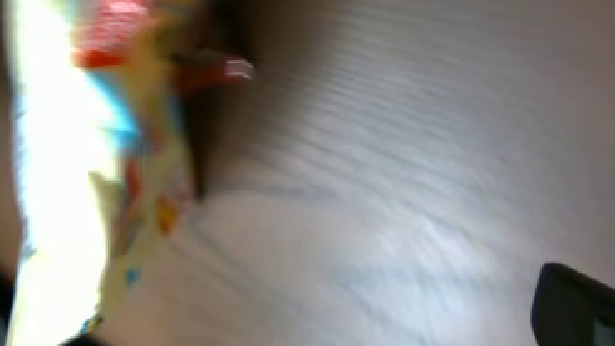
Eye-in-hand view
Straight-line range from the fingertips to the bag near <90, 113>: 11 cm.
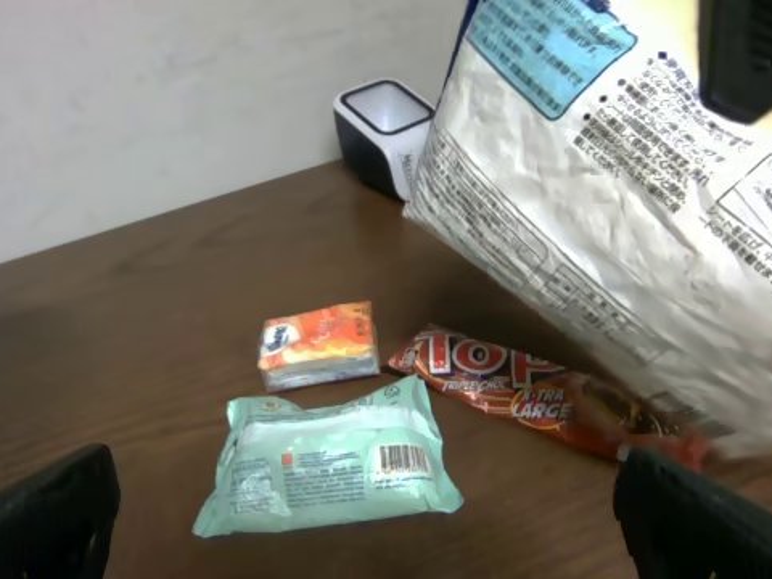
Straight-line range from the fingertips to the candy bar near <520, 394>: 22 cm.
